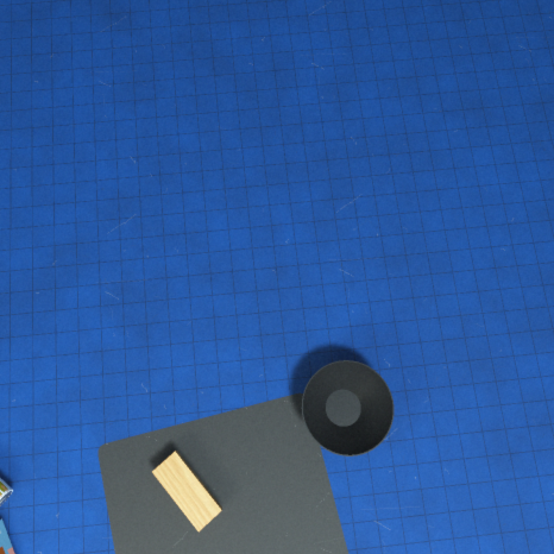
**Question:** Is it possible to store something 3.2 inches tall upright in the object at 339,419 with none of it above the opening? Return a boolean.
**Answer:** false

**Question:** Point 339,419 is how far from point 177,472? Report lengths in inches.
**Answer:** 7.9

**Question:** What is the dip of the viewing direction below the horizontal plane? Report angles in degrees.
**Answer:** 78

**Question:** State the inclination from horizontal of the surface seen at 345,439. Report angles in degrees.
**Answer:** 50

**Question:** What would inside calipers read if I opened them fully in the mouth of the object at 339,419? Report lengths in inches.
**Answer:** 4.1

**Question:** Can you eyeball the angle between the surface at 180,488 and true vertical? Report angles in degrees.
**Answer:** 90

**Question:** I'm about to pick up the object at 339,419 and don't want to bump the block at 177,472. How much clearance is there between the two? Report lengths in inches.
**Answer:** 5.1

